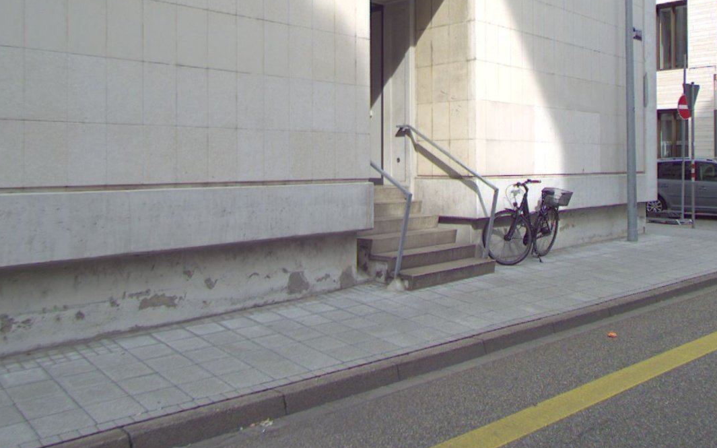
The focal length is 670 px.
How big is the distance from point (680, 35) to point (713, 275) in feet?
66.8

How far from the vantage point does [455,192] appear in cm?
901

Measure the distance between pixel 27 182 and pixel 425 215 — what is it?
505 cm

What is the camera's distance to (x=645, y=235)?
11938 mm

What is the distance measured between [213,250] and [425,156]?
161 inches

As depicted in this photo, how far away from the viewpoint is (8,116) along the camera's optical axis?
4.78 m

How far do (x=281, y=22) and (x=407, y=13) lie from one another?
337 centimetres

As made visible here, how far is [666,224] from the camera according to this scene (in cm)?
1514

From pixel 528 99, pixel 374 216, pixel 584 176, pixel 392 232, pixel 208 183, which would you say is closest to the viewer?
pixel 208 183

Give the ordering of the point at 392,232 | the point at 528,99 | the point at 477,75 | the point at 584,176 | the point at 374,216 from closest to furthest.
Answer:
the point at 374,216 < the point at 392,232 < the point at 477,75 < the point at 528,99 < the point at 584,176

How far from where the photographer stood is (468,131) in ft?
28.9

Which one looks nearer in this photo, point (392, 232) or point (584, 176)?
point (392, 232)

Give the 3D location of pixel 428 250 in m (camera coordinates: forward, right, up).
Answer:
(7.85, 0.82, -0.29)

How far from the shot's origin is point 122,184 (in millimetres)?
5410

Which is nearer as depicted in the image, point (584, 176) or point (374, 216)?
point (374, 216)

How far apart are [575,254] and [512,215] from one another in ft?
3.84

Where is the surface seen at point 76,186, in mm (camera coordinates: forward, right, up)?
(5184, -2172, 277)

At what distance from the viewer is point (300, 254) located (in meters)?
6.90

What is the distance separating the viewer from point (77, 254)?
5159 mm

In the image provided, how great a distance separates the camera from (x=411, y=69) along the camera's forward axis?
9333mm

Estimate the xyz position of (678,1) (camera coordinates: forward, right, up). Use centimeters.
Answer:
(2542, 1262, 841)

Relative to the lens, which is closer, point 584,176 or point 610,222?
point 584,176

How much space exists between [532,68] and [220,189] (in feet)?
18.0
